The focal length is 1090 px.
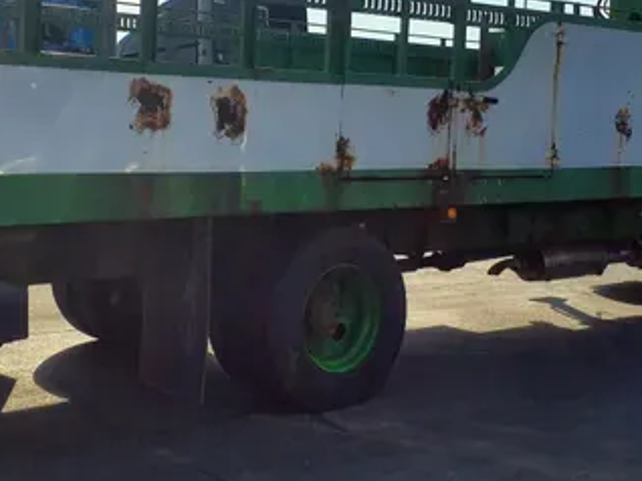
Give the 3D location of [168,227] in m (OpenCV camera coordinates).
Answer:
(-0.84, -0.07, 5.94)

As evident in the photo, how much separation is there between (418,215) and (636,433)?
187 cm

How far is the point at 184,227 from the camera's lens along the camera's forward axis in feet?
19.5

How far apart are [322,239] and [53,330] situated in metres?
3.13

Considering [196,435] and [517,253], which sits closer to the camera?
[196,435]

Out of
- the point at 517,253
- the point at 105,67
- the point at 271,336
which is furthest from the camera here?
the point at 517,253

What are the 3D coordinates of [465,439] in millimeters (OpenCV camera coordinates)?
(797, 1098, 6161)

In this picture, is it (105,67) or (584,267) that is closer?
(105,67)

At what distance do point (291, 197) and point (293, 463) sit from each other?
57.2 inches

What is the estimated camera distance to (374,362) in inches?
268

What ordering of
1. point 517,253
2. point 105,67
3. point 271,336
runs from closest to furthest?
point 105,67
point 271,336
point 517,253

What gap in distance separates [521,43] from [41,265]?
11.6 ft

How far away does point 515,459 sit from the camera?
5.82 meters

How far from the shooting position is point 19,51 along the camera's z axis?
4973mm

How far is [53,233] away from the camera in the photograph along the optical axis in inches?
217

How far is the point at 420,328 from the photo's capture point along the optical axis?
9442 millimetres

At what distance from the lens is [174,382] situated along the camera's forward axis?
610 centimetres

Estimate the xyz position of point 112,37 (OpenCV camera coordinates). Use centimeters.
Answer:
(-105, -102, 538)

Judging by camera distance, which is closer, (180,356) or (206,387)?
(180,356)

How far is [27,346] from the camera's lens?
806cm

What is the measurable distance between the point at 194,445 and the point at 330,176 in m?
1.67

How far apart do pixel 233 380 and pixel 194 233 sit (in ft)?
4.41

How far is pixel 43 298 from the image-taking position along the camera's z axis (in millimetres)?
9976
